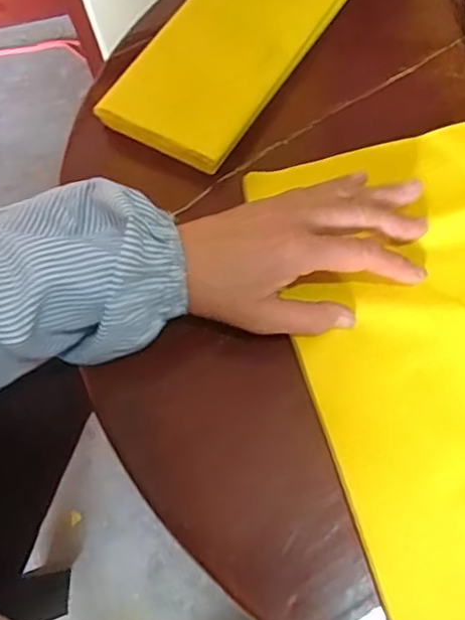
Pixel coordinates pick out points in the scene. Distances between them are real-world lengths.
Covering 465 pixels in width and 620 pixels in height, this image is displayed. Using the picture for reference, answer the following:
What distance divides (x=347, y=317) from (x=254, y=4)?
0.947 ft

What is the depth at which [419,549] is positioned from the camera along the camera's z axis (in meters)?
0.338

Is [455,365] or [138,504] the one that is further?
[138,504]

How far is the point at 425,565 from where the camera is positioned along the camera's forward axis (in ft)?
1.098

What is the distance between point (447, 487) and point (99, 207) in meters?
0.268

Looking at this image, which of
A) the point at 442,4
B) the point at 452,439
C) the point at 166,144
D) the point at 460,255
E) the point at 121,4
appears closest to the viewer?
the point at 452,439

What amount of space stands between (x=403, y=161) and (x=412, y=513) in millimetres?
241

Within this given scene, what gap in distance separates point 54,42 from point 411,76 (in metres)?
0.999

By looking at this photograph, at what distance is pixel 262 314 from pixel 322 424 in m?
0.079

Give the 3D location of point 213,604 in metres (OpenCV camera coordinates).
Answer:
(-0.026, 0.392, 0.788)

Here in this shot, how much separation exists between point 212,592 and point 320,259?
0.606 m

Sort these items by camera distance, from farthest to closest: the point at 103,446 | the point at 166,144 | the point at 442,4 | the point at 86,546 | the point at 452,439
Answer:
the point at 103,446, the point at 86,546, the point at 442,4, the point at 166,144, the point at 452,439

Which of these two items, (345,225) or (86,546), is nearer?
(345,225)

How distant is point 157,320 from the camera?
0.356m

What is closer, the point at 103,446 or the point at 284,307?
the point at 284,307

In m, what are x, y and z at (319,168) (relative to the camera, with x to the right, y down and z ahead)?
(0.064, -0.105, 0.429)

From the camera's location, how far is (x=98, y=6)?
71.0 cm

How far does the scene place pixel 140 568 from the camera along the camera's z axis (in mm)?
814

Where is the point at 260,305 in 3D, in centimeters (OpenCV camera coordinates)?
(1.7, -0.3, 35.5)

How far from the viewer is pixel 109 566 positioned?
2.646 ft

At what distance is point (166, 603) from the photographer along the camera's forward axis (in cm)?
79.8

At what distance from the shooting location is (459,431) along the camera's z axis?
0.357m

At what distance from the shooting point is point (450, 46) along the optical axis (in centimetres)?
49.2
